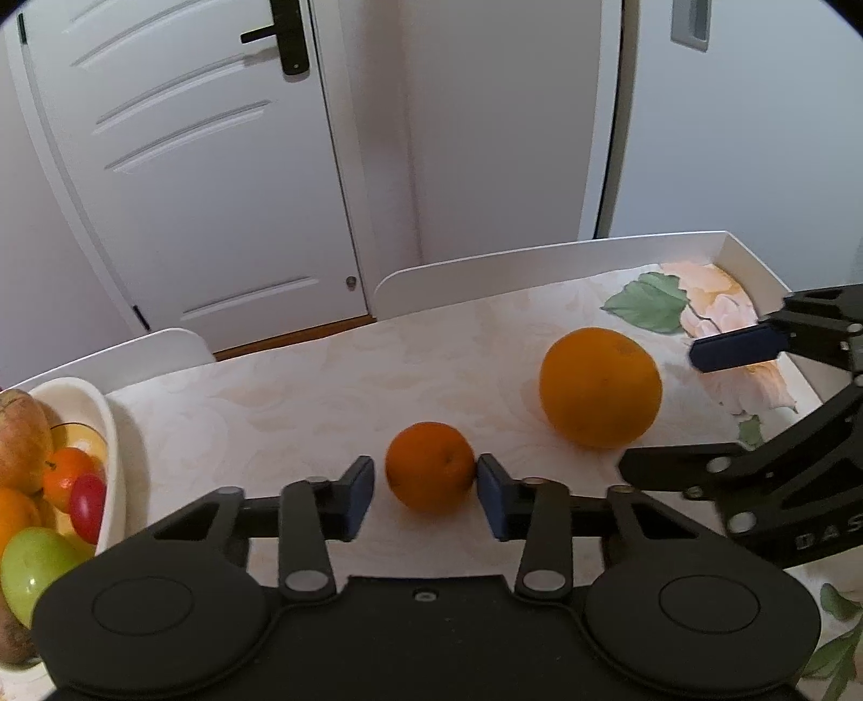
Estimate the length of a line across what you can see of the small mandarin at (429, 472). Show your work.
Physical size ≈ 3.7 cm
Edges: (428, 422), (431, 516)
Size in pixels = sqrt((431 - 428)^2 + (516 - 422)^2) = 94 px
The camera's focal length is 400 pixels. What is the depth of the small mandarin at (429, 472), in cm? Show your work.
Distance = focal length * physical size / size in pixels = 400 * 3.7 / 94 = 15.7 cm
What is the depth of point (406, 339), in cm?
22.6
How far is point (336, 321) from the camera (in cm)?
134.4
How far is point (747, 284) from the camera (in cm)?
22.7
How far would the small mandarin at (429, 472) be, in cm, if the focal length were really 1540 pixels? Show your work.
Distance = focal length * physical size / size in pixels = 1540 * 3.7 / 94 = 60.6 cm
